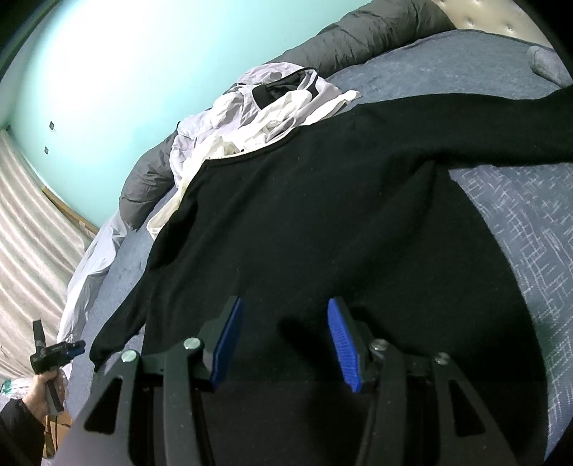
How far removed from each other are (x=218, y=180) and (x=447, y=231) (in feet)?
1.097

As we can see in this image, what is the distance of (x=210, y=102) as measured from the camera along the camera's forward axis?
0.923 meters

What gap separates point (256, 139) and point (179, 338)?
1.271ft

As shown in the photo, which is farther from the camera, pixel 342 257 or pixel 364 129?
pixel 364 129

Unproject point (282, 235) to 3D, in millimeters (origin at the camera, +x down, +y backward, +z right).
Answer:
(-10, -206, -3)

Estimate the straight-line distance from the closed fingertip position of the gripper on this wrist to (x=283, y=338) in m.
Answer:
0.027

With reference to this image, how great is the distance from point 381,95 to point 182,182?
0.436 m

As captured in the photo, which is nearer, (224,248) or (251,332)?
(251,332)

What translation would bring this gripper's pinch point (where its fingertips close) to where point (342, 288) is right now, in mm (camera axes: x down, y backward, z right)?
(-9, -7, 35)

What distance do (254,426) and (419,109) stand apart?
0.330 meters

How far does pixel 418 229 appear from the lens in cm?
12.8

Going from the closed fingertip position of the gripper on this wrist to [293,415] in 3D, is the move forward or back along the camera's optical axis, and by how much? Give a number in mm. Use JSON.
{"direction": "back", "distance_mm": 24}

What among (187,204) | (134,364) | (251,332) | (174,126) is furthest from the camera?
(174,126)

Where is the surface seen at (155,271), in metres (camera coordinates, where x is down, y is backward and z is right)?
(0.043, -0.328, -0.221)

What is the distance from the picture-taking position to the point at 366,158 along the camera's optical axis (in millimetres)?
192

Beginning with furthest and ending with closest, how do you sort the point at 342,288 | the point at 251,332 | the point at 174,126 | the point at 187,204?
the point at 174,126, the point at 187,204, the point at 251,332, the point at 342,288

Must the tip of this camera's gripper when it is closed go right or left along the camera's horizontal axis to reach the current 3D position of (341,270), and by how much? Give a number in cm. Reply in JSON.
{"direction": "right", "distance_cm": 3.5}

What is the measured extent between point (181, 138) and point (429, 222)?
2.993 ft

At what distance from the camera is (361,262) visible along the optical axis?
136 mm

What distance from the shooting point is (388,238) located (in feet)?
0.438

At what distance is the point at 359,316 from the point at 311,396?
5.8 centimetres

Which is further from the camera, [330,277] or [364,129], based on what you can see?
[364,129]

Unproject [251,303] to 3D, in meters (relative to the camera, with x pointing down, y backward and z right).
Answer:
(0.048, -0.181, -0.029)

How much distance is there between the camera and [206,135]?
0.546 metres

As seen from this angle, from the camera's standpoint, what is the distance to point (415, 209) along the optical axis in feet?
0.437

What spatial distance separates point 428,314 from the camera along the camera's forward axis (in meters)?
0.099

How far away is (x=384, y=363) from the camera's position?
64mm
